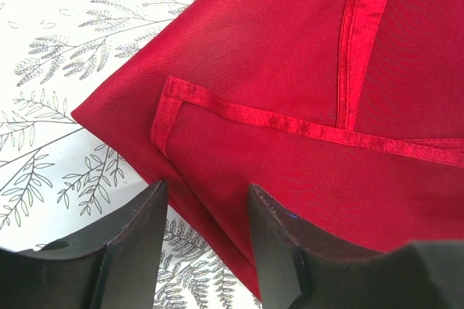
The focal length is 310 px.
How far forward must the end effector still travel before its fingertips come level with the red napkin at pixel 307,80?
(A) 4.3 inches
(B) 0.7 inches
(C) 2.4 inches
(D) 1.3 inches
(C)
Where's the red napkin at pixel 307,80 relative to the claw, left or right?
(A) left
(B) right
(B)
